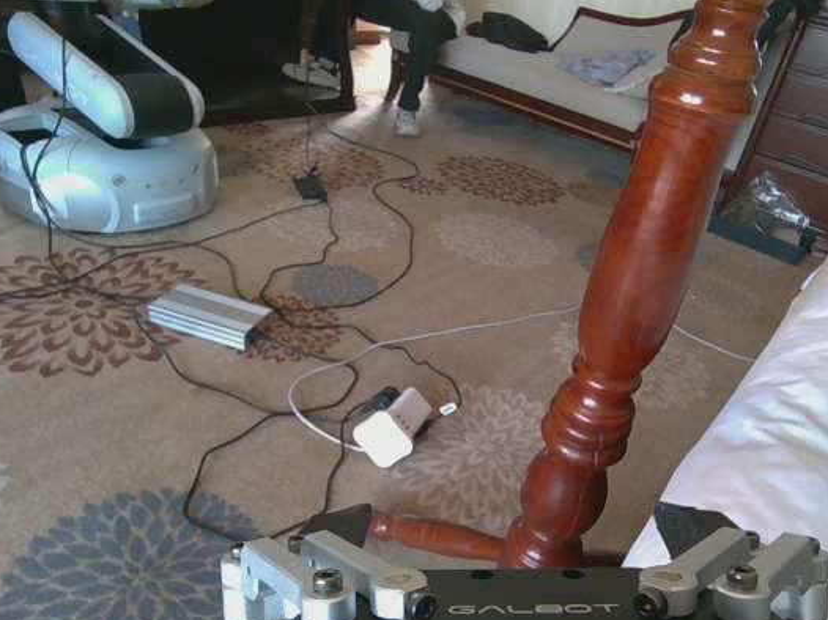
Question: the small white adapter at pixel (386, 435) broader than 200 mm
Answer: No.

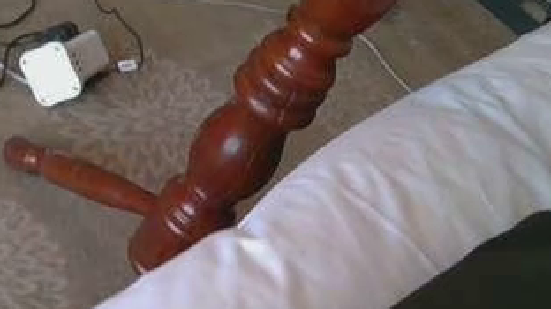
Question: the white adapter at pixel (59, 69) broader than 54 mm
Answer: Yes.

